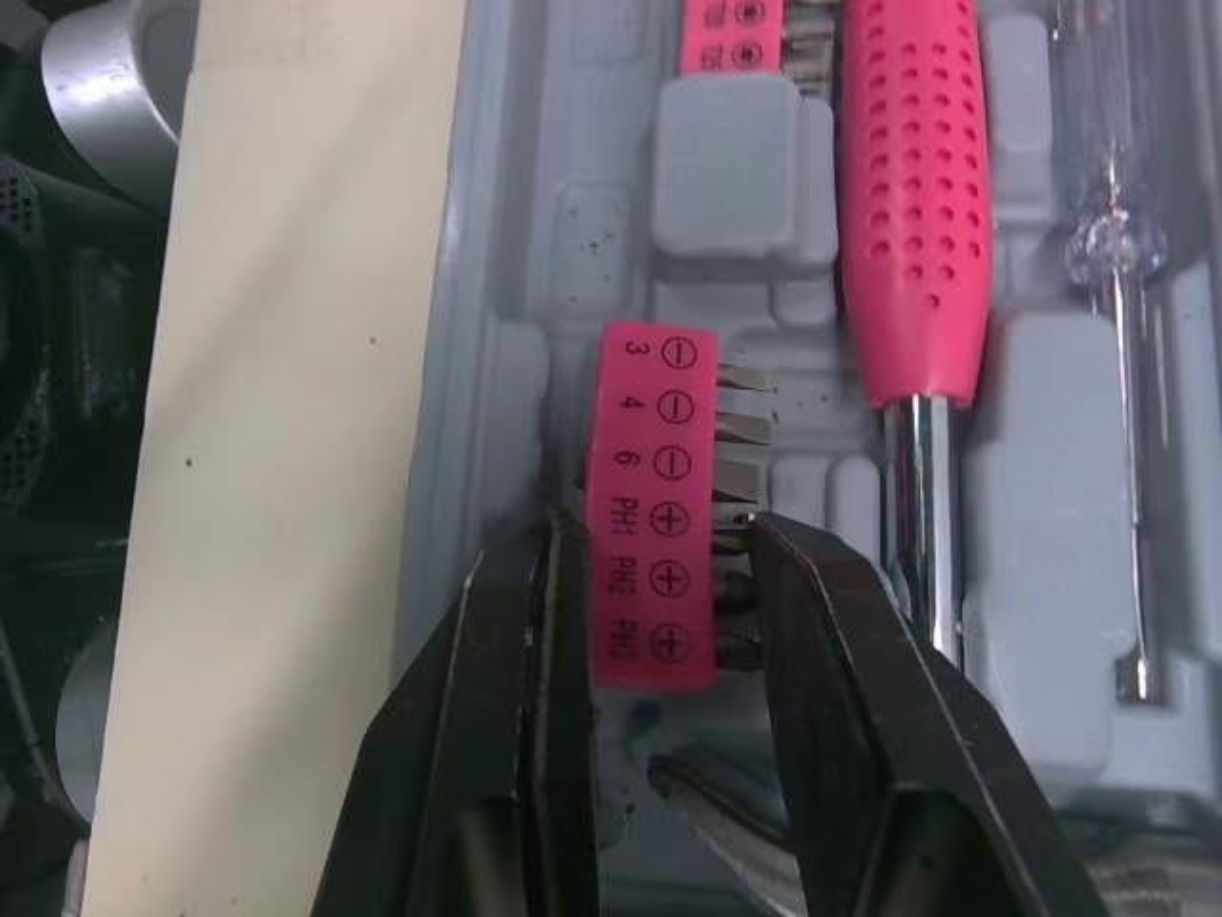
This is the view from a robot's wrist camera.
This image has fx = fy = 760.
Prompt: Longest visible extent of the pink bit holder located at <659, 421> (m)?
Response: 0.048 m.

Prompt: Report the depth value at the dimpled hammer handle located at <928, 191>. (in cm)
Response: 10.4 cm.

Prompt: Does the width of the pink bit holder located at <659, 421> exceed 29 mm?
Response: No.

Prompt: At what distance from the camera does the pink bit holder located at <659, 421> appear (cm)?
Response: 9.8 cm.

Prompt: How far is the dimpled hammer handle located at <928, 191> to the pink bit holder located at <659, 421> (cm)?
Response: 5.0 cm.

